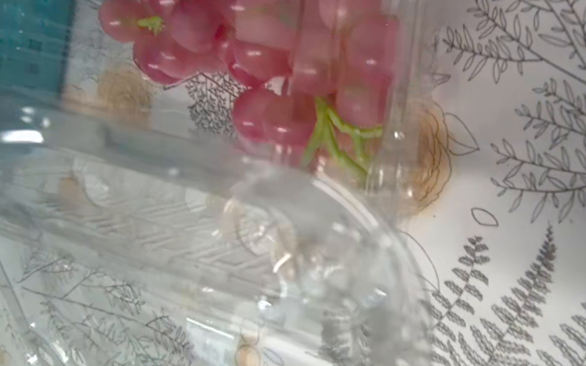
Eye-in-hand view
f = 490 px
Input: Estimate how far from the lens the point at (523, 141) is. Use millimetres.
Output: About 144 mm.
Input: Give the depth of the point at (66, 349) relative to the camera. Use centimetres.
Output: 27.2 cm, roughly.
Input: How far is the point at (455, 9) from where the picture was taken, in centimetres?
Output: 15.6 cm.
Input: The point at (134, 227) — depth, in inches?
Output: It's about 9.5 in away.
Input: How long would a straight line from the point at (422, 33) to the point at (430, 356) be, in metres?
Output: 0.103 m or so.
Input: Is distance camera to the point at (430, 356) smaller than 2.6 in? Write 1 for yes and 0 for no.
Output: 0
